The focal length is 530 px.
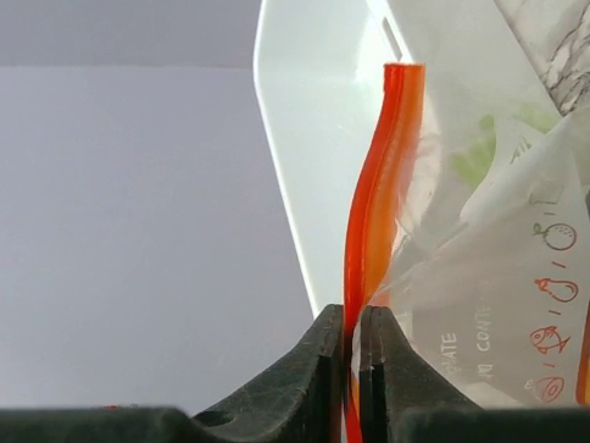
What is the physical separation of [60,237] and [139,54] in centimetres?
34.5

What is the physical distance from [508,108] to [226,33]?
0.687 metres

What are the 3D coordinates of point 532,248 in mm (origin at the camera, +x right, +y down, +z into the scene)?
(80, 9, 167)

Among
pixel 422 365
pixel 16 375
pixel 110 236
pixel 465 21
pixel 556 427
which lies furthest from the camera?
pixel 110 236

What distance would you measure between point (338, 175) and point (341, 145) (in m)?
0.049

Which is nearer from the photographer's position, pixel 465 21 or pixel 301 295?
pixel 465 21

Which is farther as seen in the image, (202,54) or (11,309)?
(202,54)

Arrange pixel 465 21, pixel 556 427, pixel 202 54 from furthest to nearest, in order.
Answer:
pixel 202 54 > pixel 465 21 > pixel 556 427

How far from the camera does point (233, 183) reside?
0.973 metres

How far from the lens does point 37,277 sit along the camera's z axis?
85.3 cm

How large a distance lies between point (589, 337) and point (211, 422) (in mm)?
151

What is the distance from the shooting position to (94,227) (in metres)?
0.896

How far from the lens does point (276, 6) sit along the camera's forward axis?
65.2 cm

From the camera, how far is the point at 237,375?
860mm

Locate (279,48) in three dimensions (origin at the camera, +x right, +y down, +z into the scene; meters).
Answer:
(-0.016, -0.221, 0.700)

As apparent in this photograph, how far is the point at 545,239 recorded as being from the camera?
0.551 feet

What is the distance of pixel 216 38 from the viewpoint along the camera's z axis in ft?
3.192

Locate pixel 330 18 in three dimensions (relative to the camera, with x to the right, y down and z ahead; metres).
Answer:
(0.047, -0.251, 0.673)

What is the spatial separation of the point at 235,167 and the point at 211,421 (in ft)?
3.029

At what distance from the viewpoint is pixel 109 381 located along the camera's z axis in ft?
2.696

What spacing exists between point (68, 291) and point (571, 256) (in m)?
0.817

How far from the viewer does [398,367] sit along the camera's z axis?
94 mm

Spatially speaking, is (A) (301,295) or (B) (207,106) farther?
(B) (207,106)
